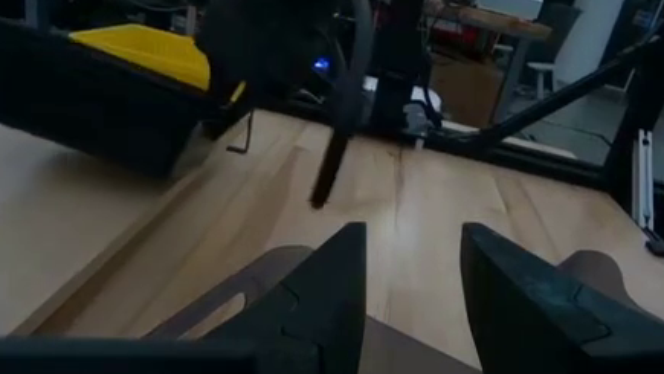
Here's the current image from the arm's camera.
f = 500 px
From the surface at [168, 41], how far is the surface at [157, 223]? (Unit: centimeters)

around 24.5 cm

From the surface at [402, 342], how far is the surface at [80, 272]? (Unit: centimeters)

around 21.3 cm

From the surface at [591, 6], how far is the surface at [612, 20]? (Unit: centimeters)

around 23.0 cm

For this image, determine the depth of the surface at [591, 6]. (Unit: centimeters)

around 424.6 cm

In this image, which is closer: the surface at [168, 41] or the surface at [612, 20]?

the surface at [168, 41]

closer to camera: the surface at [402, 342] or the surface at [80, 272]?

the surface at [80, 272]

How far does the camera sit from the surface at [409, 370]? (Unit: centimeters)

around 33.4 cm

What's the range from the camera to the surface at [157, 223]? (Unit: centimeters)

around 42.1 cm

